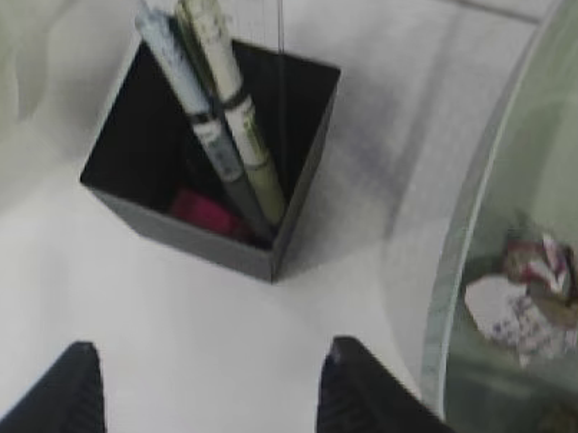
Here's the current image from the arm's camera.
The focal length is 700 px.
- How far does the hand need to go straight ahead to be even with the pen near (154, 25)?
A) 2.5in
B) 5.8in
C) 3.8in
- B
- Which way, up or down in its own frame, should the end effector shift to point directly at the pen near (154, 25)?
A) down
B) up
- B
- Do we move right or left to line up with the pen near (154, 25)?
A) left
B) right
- A
